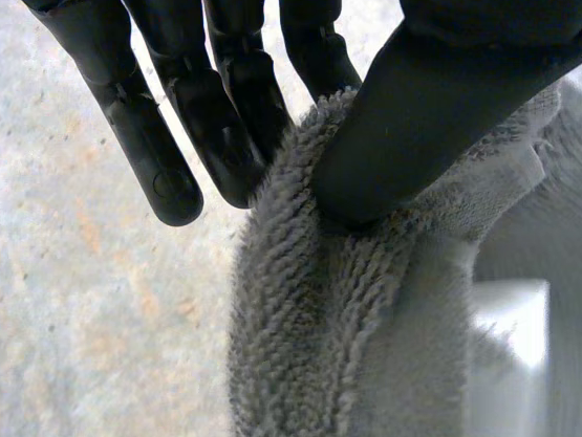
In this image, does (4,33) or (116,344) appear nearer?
(116,344)

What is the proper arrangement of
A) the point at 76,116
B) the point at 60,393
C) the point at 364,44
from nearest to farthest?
1. the point at 60,393
2. the point at 76,116
3. the point at 364,44

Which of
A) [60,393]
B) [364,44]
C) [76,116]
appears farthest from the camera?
[364,44]

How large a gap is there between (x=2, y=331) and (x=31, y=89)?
0.422 metres

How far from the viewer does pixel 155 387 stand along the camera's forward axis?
24.67 inches

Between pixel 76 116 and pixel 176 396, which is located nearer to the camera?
pixel 176 396

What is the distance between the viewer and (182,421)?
61.8 cm

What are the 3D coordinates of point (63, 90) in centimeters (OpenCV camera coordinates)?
(-41.6, -23.4, 74.6)

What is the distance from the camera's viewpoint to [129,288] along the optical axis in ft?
2.176

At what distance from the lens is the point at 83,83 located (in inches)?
29.77

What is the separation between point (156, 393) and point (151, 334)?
0.087 m

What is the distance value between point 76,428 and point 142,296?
0.668ft

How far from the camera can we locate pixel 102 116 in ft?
2.440

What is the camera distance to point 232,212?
727 millimetres

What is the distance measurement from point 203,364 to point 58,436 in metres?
0.221

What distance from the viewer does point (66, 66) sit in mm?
761

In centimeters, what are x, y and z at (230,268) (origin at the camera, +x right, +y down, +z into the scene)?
(-10.3, 8.5, 69.7)

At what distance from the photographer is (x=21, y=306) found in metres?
0.632

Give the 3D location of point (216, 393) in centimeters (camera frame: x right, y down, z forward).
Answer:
(-11.5, 27.0, 63.6)

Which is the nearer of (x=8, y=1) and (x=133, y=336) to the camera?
(x=133, y=336)

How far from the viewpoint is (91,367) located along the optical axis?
62.2 cm

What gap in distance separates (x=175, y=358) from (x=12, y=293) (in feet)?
0.890

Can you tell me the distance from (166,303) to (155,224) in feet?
0.440
